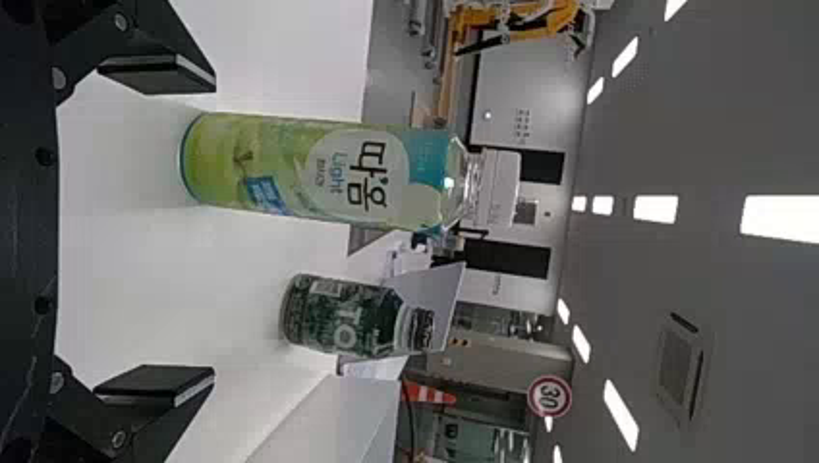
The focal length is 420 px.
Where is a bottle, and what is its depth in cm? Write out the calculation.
Pixel: (344, 317)
Endpoints: (282, 307), (431, 332)
Span in the image = sqrt((431 - 282)^2 + (332 - 307)^2) = 151 px
True span ≈ 13.1 cm
Distance = focal length * true span / span in the image = 420 * 13.1 / 151 = 36.4 cm
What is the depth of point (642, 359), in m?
4.494
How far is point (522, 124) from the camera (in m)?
8.911
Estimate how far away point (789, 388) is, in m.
2.380
